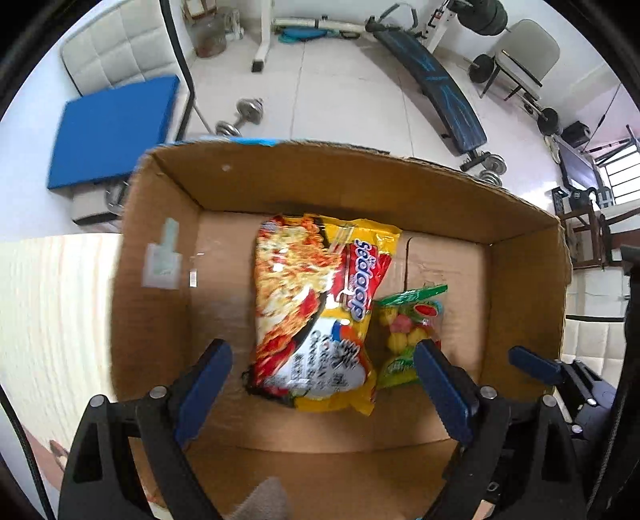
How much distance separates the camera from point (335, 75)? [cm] 103.1 centimetres
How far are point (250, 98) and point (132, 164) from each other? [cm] 75.7 centimetres
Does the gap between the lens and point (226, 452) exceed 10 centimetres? yes
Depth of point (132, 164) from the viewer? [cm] 42.3 centimetres
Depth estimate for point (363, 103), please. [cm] 103.1 centimetres
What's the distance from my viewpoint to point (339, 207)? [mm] 187 millimetres
